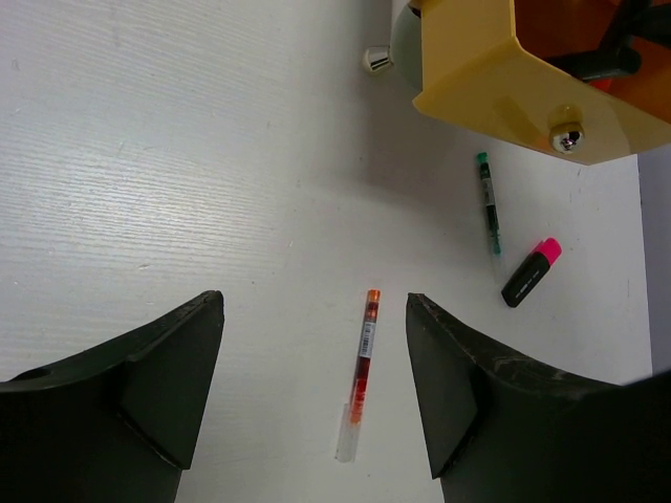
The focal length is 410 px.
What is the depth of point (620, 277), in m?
0.573
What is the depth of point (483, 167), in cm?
44.6
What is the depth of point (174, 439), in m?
0.105
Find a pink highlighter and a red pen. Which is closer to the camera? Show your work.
Pink highlighter: pixel (541, 259), depth: about 46.5 cm
Red pen: pixel (352, 413), depth: about 33.8 cm
Comparison: 33.8 < 46.5
Answer: red pen
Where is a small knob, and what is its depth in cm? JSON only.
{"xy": [567, 136], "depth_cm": 29.0}
